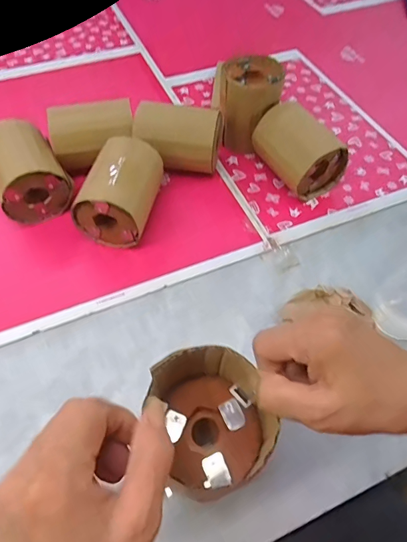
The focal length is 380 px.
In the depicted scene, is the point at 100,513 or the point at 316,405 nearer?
the point at 100,513

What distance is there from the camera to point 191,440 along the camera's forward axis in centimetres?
28.4

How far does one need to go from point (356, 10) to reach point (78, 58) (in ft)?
2.025

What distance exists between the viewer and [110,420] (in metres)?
0.199

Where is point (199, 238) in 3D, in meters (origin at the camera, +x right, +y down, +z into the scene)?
(-0.006, -0.042, 0.503)

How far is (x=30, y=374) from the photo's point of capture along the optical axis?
0.394 m

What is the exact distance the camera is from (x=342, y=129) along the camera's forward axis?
2.063ft

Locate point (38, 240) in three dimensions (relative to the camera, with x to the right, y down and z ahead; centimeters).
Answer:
(-21.8, -4.0, 50.5)

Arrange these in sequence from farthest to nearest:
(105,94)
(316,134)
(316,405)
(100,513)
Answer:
1. (105,94)
2. (316,134)
3. (316,405)
4. (100,513)

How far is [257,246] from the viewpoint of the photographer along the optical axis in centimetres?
49.4

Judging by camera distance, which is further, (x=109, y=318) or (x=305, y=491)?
(x=109, y=318)

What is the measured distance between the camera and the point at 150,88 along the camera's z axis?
69.3 centimetres

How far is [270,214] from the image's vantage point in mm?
525

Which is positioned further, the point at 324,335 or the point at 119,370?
the point at 119,370

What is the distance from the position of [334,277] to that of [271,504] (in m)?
0.259

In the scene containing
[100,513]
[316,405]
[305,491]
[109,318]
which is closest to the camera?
[100,513]

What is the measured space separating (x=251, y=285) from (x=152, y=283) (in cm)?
11.9

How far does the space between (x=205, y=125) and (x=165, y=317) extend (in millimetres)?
256

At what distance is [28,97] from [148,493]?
70.5 cm

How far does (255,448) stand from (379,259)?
322 mm

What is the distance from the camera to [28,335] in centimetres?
42.0

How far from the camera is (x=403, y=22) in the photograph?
83.9cm

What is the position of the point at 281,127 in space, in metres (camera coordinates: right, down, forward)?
(0.099, -0.182, 0.488)
